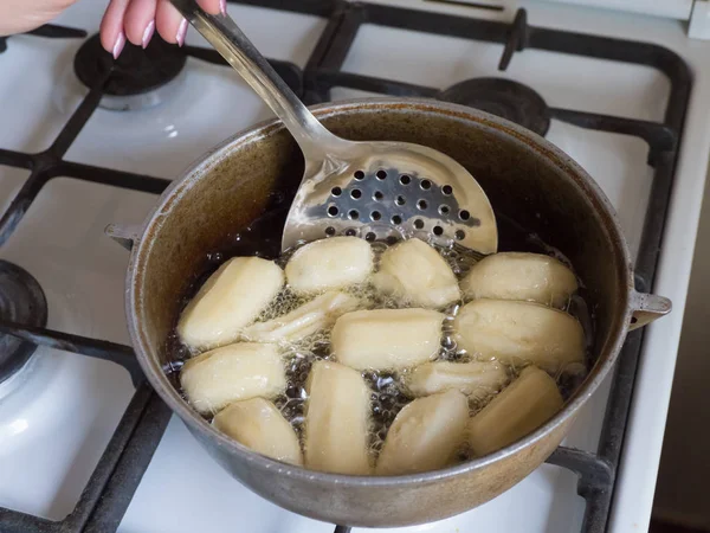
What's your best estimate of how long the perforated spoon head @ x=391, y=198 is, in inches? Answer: approx. 4.2 inches
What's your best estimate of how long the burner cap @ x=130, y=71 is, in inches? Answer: approx. 2.7 inches
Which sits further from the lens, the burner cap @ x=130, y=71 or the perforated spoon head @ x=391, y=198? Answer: the burner cap
